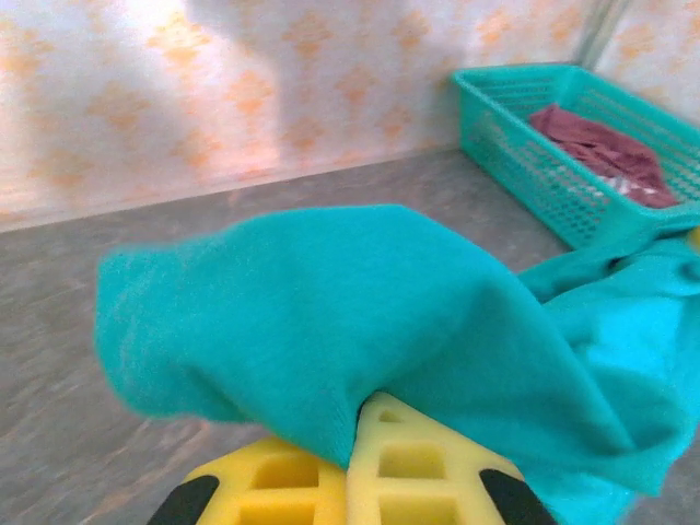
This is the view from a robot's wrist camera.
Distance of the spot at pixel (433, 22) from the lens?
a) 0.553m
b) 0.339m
a
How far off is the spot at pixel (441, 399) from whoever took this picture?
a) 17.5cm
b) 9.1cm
b
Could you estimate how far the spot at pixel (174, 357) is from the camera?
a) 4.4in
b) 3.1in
b
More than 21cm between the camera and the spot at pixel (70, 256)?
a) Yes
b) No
a
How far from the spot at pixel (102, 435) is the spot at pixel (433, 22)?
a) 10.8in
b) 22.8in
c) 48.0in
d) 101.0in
b
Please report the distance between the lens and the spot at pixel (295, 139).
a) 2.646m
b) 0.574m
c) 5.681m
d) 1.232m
b
